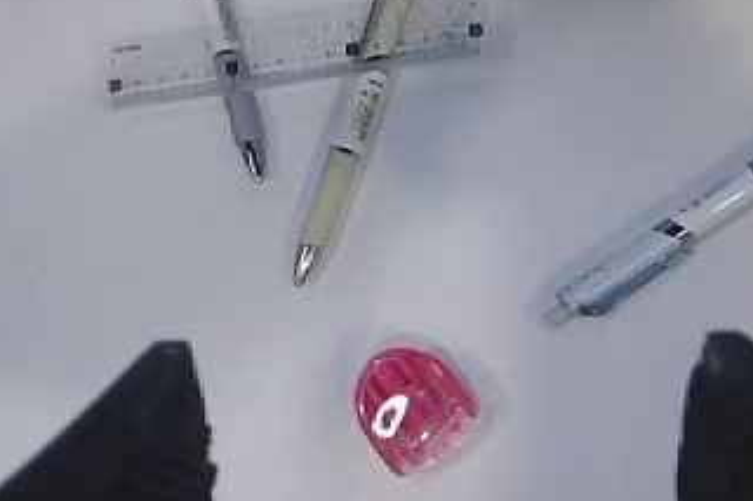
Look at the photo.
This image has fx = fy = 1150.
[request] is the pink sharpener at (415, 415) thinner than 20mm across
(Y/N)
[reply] N
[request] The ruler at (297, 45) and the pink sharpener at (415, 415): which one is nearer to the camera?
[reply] The pink sharpener is in front.
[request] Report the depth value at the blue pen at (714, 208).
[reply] The blue pen at (714, 208) sits about 411mm away.
